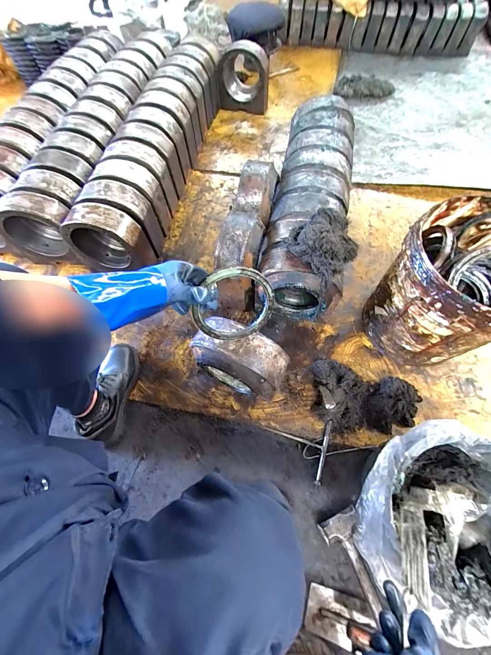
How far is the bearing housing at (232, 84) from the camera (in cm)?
128.2
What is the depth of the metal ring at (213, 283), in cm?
52.7
